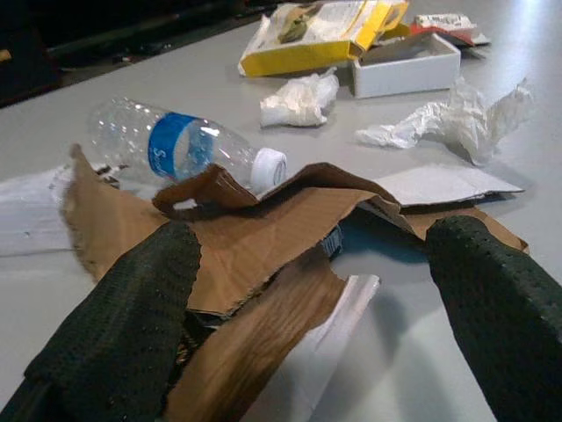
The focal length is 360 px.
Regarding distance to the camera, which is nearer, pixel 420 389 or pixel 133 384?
pixel 133 384

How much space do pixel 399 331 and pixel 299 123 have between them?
0.754 ft

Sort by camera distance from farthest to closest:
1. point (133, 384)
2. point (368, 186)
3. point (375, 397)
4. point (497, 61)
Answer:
1. point (497, 61)
2. point (368, 186)
3. point (375, 397)
4. point (133, 384)

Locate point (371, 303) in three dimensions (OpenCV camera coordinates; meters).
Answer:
(0.042, 0.044, 0.170)

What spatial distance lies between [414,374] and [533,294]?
0.312 ft

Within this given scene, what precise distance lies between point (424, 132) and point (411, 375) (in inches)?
7.98

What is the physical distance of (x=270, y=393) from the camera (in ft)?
0.455

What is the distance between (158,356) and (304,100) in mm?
303

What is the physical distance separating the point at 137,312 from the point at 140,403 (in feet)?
0.056

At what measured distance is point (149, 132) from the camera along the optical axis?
0.277 m

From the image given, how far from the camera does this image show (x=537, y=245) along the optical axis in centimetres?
18.8

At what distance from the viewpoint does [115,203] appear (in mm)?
199

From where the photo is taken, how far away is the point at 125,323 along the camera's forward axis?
0.062 metres

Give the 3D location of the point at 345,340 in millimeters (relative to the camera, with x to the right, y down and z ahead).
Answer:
(28, 57, 157)

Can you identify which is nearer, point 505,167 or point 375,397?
point 375,397

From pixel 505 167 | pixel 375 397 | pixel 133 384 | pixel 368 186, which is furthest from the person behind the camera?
pixel 505 167

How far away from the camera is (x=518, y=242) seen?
183 millimetres

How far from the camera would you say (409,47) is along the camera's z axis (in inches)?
16.69

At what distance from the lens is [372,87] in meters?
0.377

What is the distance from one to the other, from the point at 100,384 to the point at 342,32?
42.1 cm

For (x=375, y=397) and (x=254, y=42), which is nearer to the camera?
(x=375, y=397)

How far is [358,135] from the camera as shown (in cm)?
30.4

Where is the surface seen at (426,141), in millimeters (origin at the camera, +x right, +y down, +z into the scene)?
(114, -56, 283)
